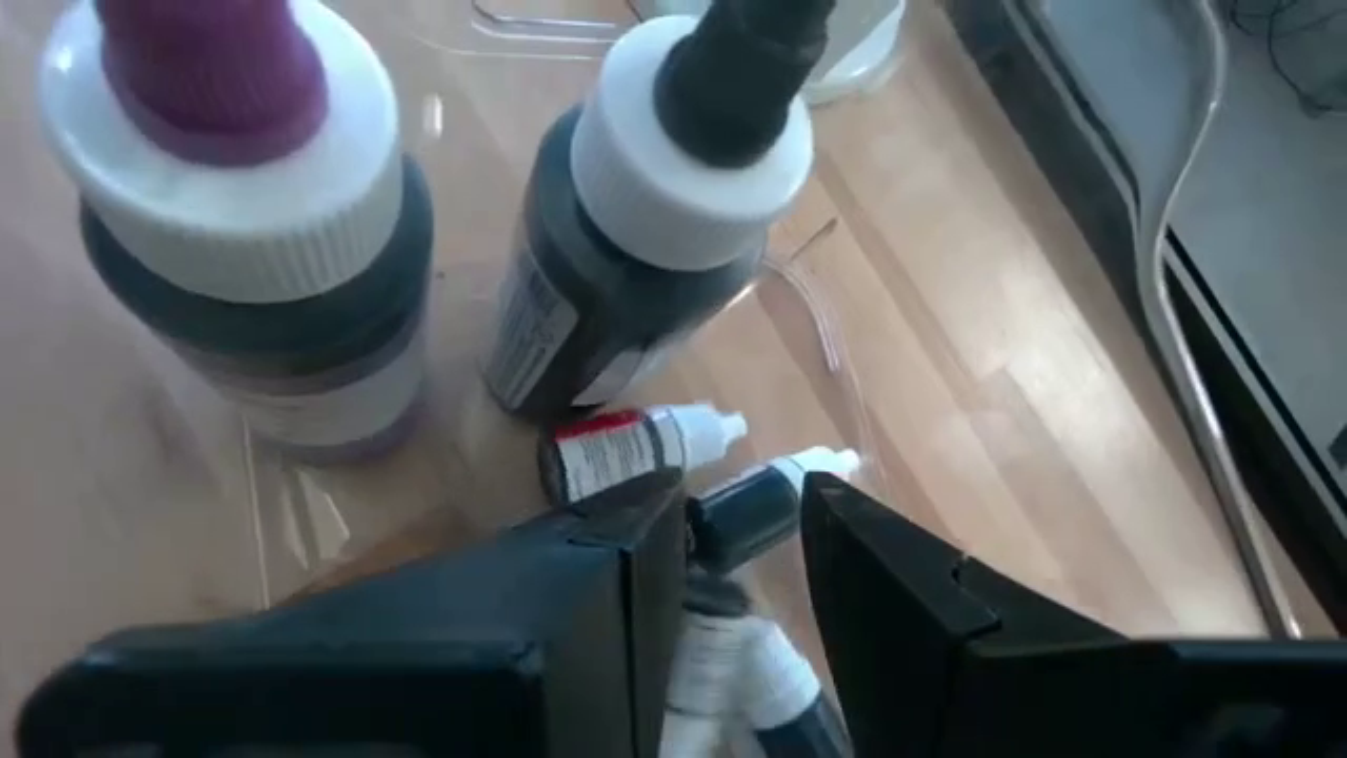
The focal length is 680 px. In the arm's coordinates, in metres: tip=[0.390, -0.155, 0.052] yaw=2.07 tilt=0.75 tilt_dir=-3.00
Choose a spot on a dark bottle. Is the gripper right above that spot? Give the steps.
Dark bottle: pixel (762, 506)
Going straight down, the gripper lands at: (649, 539)
Error right in the image ≈ 0.022 m
Error up in the image ≈ 0.006 m
Image right, in the arm's axes = (cos(yaw), sin(yaw)) = (cos(2.07), sin(2.07)) = (-0.479, 0.878)
Image up, in the arm's axes = (-sin(yaw), cos(yaw)) = (-0.878, -0.479)
Move = error right * image right + error up * image up = 0.022 * (-0.479, 0.878) + 0.006 * (-0.878, -0.479) = (-0.016, 0.016) m
Goal = tip + move = (0.390, -0.155) + (-0.016, 0.016) = (0.374, -0.139) m
Length of the move = sqrt((-0.016)^2 + 0.016^2) = 0.023 m
Lined up (within 0.02 m)? 0.023 >= 0.02, so no
